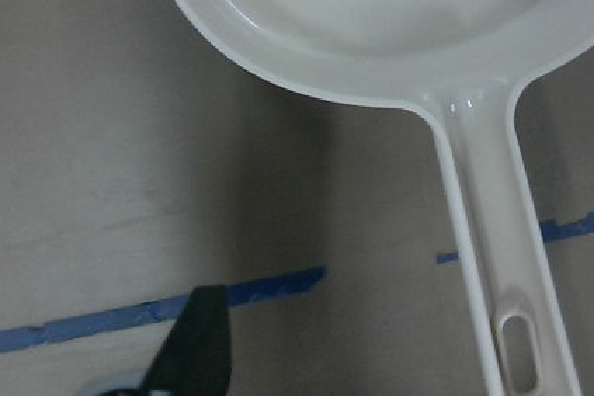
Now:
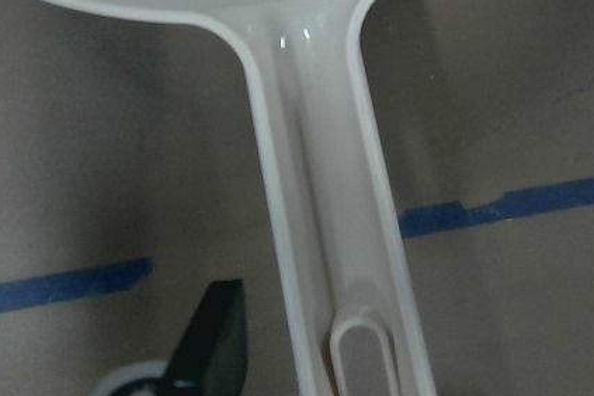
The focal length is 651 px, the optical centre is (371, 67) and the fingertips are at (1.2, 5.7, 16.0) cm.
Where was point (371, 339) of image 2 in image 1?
[523, 327]
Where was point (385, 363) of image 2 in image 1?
[533, 343]
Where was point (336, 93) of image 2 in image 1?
[495, 150]
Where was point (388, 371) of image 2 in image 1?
[535, 349]
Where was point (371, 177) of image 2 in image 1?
[525, 213]
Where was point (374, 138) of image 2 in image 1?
[520, 185]
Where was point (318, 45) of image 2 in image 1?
[479, 113]
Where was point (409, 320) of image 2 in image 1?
[555, 313]
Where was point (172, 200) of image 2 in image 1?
[339, 223]
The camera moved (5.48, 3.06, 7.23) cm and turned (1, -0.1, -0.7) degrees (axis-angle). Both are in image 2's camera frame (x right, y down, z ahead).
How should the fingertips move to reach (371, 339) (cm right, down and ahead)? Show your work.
In image 1: (523, 327)
Lens distortion: small
Without the rotation = (523, 327) rotated by (-1, 0.1, 0.7) degrees = (522, 342)
Parallax in x = 522 - 371 = 151 px
Pixels from centre = 522 - 371 = 151 px
Depth = (focal length × move right - pixels from centre × move ahead) / parallax = (651 × 5.48 - 151 × 7.23) / 151 = (3567.48 - 1091.73) / 151 = 2475.75 / 151 = 16.4 cm
Right of the camera = (x - centre x) × depth / focal length = (371 - 371) × 16.4 / 651 = 0.0 cm
Down from the camera = (y - centre y) × depth / focal length = (339 - 67) × 16.4 / 651 = 6.9 cm
From the fingertips = (right, down, depth) - fingertips = (0.0, 6.9, 16.4) - (1.2, 5.7, 16.0) = (-1.2, 1.2, 0.4) cm
Between the fingers? maybe
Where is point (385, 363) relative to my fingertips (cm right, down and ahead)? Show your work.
In image 1: (533, 343)
Lens distortion: small
Without the rotation = (533, 343) rotated by (-1, 0.1, 0.7) degrees = (532, 359)
Parallax in x = 532 - 385 = 147 px
Pixels from centre = 532 - 371 = 161 px
Depth = (focal length × move right - pixels from centre × move ahead) / parallax = (651 × 5.48 - 161 × 7.23) / 147 = (3567.48 - 1164.03) / 147 = 2403.45 / 147 = 16.3 cm
Right of the camera = (x - centre x) × depth / focal length = (385 - 371) × 16.3 / 651 = 0.4 cm
Down from the camera = (y - centre y) × depth / focal length = (363 - 67) × 16.3 / 651 = 7.4 cm
From the fingertips = (right, down, depth) - fingertips = (0.4, 7.4, 16.3) - (1.2, 5.7, 16.0) = (-0.8, 1.7, 0.3) cm
Between the fingers? maybe
